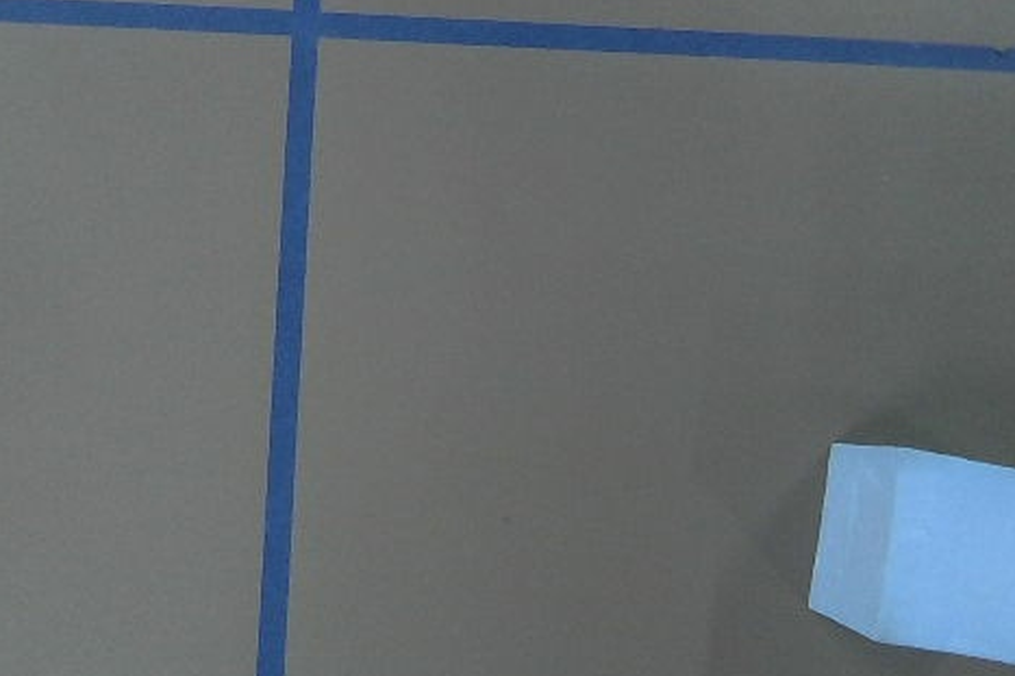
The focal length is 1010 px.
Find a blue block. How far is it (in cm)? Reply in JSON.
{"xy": [944, 555], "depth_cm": 30.1}
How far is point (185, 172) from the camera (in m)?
0.368
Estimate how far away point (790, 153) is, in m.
0.373
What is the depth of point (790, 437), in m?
0.368
